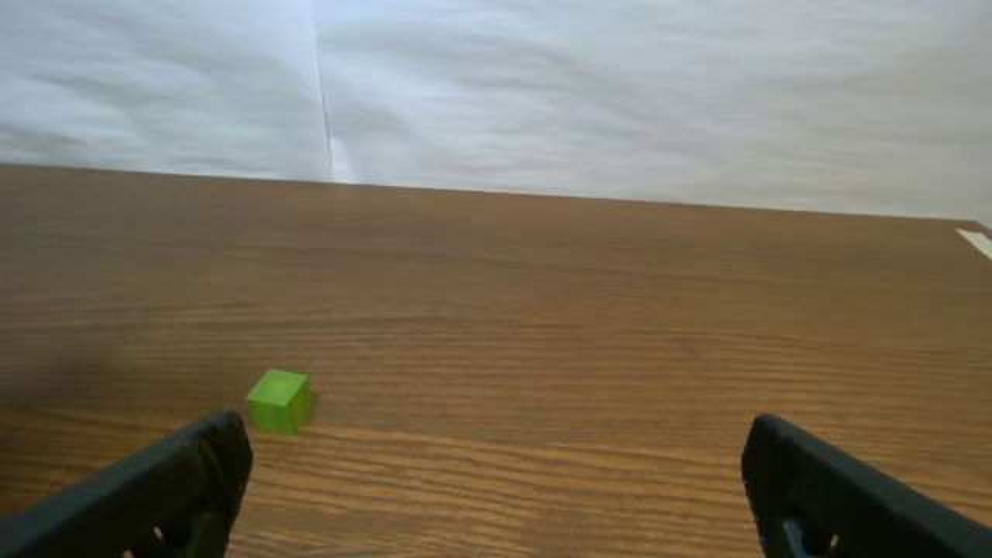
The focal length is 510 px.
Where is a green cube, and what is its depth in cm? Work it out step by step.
Location: (281, 397)
Edge pixels: (249, 395), (313, 407)
Apparent size = √((313 − 249)² + (407 − 395)²) = 65 px
True size ≈ 3.8 cm
Distance from the camera = focal length × true size / apparent size = 510 × 3.8 / 65 = 29.8 cm
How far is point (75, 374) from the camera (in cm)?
34.1
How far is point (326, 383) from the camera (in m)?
0.347
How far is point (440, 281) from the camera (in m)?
0.460
